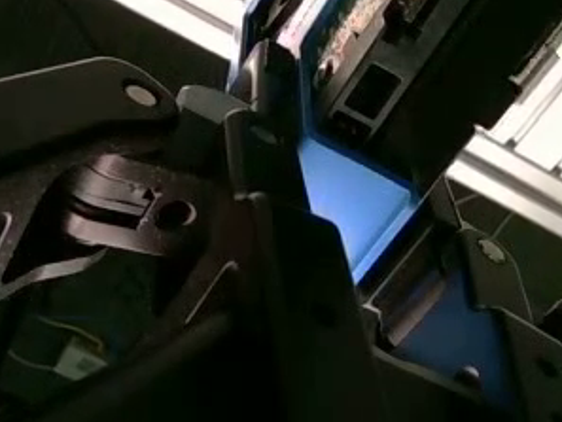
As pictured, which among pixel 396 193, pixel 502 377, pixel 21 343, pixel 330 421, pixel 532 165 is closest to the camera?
pixel 330 421

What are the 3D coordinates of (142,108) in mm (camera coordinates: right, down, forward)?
(-20, -15, 107)

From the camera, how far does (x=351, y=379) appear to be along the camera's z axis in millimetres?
79

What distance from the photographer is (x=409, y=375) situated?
0.304 ft

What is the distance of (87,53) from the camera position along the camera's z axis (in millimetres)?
1323

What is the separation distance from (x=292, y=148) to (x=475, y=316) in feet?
0.123

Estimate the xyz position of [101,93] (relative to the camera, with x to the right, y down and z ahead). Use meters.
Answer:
(-0.025, -0.017, 0.104)

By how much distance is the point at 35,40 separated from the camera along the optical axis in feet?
4.286

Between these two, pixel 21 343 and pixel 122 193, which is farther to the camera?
pixel 21 343

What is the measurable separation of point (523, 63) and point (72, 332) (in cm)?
160.3

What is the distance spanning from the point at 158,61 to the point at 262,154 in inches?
49.92

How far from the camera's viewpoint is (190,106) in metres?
0.121

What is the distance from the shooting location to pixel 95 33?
1.301 m

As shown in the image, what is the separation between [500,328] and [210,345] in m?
0.044

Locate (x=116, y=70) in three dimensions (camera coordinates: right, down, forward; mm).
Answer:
(-25, -21, 111)

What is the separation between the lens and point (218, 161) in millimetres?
113

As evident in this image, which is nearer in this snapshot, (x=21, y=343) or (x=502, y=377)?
(x=502, y=377)

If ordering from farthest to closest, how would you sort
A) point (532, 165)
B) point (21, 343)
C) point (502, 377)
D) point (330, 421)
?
point (21, 343) > point (532, 165) > point (502, 377) > point (330, 421)

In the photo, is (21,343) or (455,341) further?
(21,343)

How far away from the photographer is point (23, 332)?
5.270ft

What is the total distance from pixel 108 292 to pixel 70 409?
5.102 ft

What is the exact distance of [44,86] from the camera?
10.0 cm
